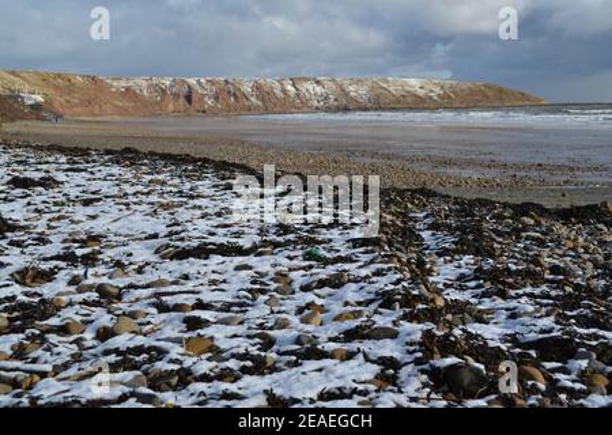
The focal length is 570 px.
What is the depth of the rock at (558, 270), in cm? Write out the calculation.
Edges: (548, 269), (566, 270)
Real size ≈ 21.1 cm
Size in pixels = √((566 − 548)² + (270 − 269)²) = 18 px
Distance from the camera = focal length × real size ÷ size in pixels = 570 × 21.1 ÷ 18 = 668.2 cm
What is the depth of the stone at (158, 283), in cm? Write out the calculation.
Edges: (146, 284), (170, 281)
Real size ≈ 26.1 cm
Size in pixels = √((170 − 146)² + (284 − 281)²) = 24 px
Distance from the camera = focal length × real size ÷ size in pixels = 570 × 26.1 ÷ 24 = 619.9 cm
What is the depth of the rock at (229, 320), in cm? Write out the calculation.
Edges: (217, 320), (242, 320)
Real size ≈ 22.8 cm
Size in pixels = 242 − 217 = 25 px
Distance from the camera = focal length × real size ÷ size in pixels = 570 × 22.8 ÷ 25 = 519.8 cm
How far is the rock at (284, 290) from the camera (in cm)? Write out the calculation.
Edges: (274, 289), (294, 289)
Real size ≈ 21.1 cm
Size in pixels = 294 − 274 = 20 px
Distance from the camera = focal length × real size ÷ size in pixels = 570 × 21.1 ÷ 20 = 601.4 cm
